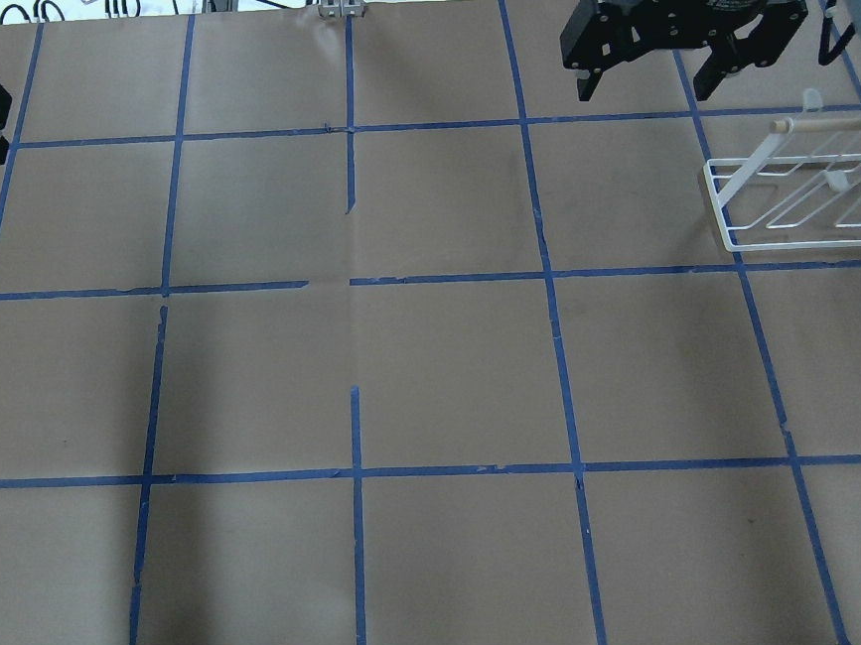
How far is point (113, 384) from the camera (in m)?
0.848
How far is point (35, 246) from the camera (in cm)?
93.6
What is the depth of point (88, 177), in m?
0.977
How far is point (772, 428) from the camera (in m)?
0.782
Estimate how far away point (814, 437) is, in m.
0.774
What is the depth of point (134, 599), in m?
0.742
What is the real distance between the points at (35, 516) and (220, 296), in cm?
33.0
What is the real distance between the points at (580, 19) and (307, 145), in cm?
54.1
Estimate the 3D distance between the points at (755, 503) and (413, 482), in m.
0.367
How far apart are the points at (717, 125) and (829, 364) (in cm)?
34.7
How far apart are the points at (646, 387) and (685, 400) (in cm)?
4.6
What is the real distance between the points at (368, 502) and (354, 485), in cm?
2.5
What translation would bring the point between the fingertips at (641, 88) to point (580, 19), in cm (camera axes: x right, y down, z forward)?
-7.3, -2.8, -7.0
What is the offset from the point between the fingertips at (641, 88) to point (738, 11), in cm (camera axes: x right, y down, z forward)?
0.0, -0.7, -13.4
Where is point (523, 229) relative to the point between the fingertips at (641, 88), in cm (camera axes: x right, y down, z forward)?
0.0, 8.1, 34.9
